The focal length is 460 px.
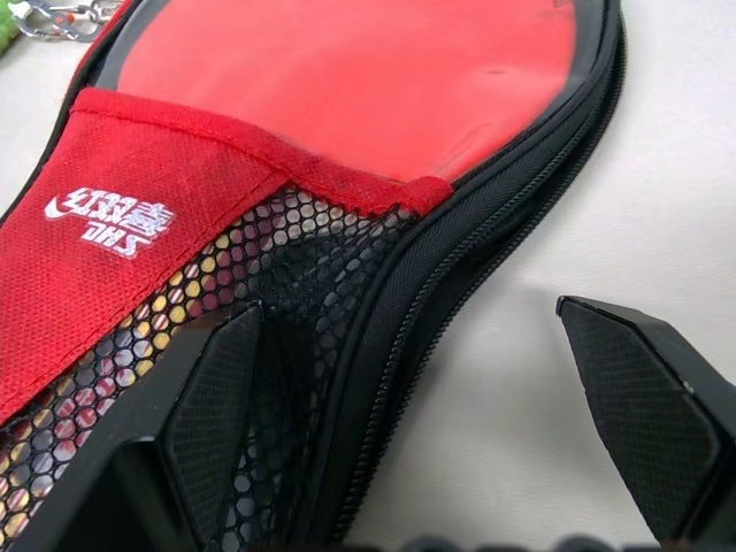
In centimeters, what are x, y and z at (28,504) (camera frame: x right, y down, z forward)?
(-6.9, 4.8, 9.3)

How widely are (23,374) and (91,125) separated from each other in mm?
83

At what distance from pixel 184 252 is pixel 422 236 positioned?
0.056 metres

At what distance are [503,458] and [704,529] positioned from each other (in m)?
0.046

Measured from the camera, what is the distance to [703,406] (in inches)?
2.38

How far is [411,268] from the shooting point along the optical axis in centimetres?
10.2

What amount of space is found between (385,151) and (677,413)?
8.8 cm

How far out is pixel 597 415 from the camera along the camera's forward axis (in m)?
0.088

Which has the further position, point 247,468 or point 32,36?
point 32,36

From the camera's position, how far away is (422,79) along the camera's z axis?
0.132 meters

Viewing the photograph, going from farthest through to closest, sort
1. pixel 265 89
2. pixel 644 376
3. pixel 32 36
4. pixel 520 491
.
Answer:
pixel 32 36
pixel 265 89
pixel 520 491
pixel 644 376

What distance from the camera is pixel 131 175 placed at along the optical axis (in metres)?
0.118

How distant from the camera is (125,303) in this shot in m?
0.101

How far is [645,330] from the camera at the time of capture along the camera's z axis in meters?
0.074

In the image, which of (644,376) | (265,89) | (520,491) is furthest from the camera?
(265,89)

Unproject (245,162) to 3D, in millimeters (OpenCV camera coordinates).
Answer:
(-30, -29, 117)

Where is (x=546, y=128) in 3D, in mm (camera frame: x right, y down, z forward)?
(48, -39, 118)

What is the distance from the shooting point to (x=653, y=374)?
7.0 cm

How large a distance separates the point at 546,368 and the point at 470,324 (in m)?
0.021

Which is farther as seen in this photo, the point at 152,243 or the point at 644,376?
the point at 152,243

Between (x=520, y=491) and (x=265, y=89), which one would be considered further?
(x=265, y=89)

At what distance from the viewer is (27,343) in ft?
0.326

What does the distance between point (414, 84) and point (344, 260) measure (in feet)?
0.206
